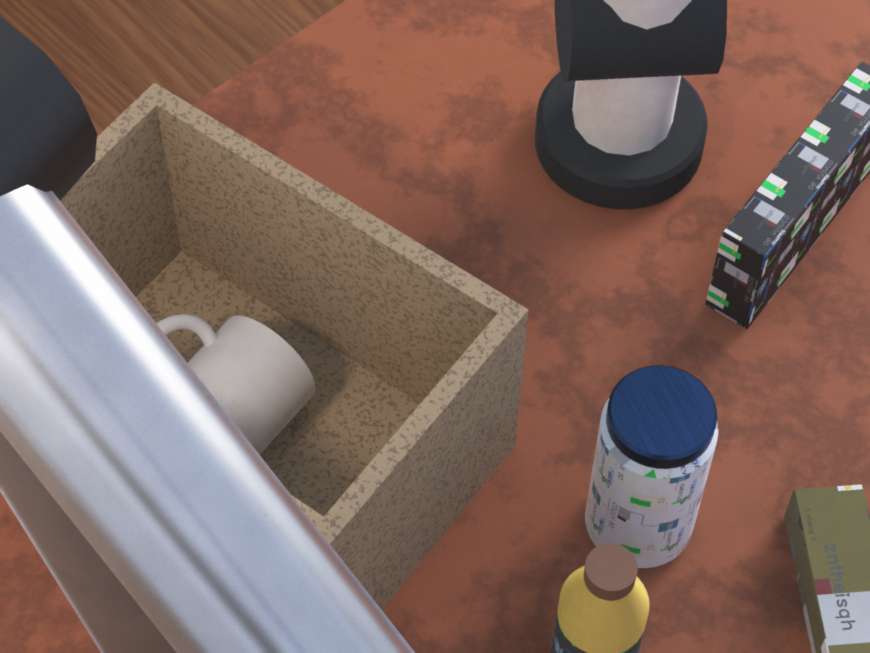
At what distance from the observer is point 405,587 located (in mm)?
1289

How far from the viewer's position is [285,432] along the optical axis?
1.347m

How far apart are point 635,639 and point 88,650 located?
35.6 centimetres

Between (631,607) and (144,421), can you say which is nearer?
(144,421)

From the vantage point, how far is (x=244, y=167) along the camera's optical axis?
4.176ft

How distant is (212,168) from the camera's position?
1303 millimetres

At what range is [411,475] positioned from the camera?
1.180m

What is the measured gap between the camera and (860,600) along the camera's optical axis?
124.4 cm

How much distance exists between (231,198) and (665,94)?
0.320m

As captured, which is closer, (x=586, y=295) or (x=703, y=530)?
(x=703, y=530)

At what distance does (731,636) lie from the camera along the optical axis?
4.177 feet

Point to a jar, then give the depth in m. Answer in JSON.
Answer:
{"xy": [652, 463], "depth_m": 1.180}

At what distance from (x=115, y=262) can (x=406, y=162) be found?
247 mm

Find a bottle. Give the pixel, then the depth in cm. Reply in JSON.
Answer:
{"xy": [602, 605], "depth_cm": 113.3}

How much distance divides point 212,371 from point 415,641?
21.9 centimetres

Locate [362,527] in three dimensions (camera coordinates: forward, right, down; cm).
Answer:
(115.3, -4.2, 11.8)

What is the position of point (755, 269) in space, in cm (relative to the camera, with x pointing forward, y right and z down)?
(134.2, 21.8, -3.9)

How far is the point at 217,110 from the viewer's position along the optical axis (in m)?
1.503

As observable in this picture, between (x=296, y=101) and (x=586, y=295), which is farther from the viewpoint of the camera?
(x=296, y=101)
